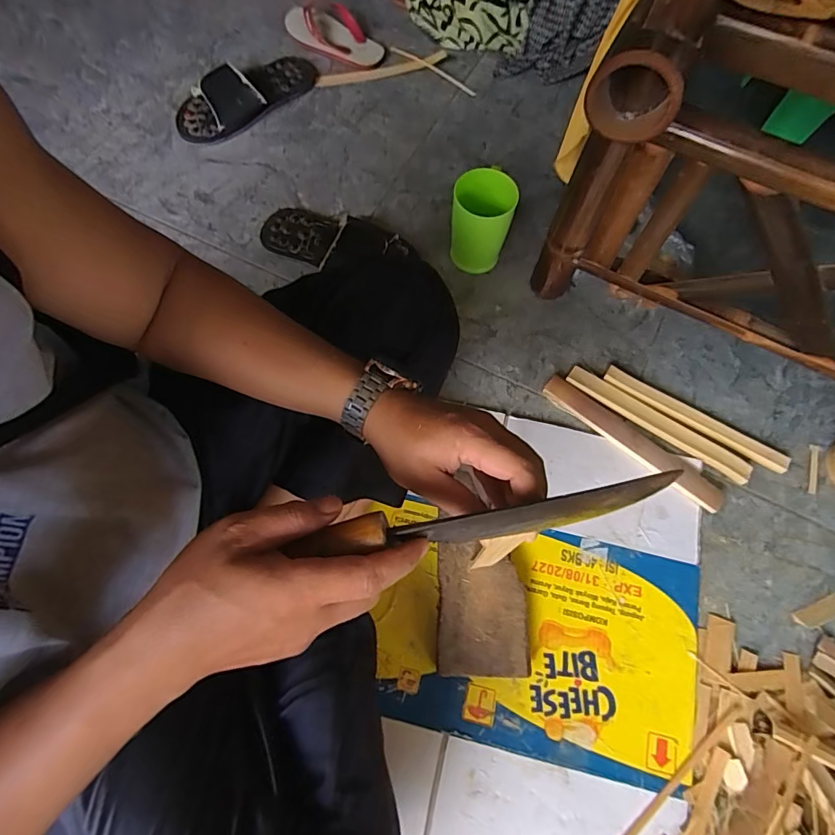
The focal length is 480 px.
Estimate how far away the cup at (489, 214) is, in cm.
72.3
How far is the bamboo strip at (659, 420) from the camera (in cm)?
67.9
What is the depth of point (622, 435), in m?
0.666
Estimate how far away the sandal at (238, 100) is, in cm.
86.9
